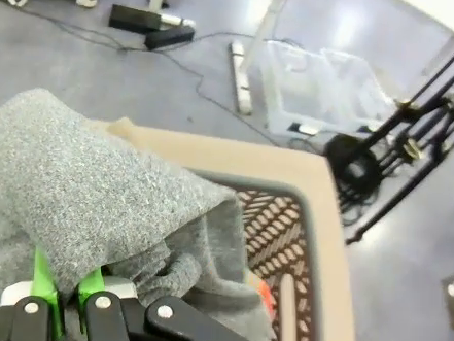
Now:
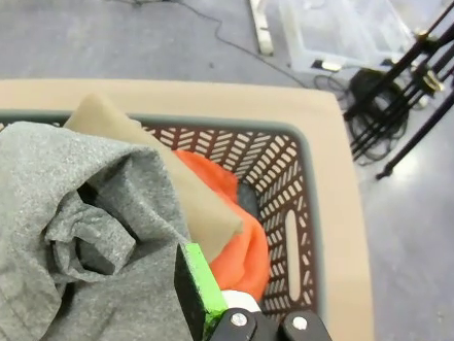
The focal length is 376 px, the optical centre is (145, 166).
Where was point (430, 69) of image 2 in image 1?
[411, 137]
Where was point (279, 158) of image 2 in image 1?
[276, 219]
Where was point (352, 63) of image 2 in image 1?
[329, 128]
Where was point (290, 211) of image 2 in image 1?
[287, 275]
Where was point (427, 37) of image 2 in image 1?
[409, 106]
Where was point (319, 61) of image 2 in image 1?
[296, 124]
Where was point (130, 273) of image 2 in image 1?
hidden
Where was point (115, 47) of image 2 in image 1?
[96, 91]
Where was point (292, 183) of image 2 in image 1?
[291, 247]
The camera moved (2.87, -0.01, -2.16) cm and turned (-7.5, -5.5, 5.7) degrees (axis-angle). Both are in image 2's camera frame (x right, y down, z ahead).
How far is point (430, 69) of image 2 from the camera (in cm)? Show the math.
In image 1: (411, 137)
Lens distortion: too large to triangulate
Depth ~ 79.7 cm
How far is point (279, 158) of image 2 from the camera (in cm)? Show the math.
In image 1: (276, 219)
Lens distortion: too large to triangulate
Depth ~ 35.2 cm
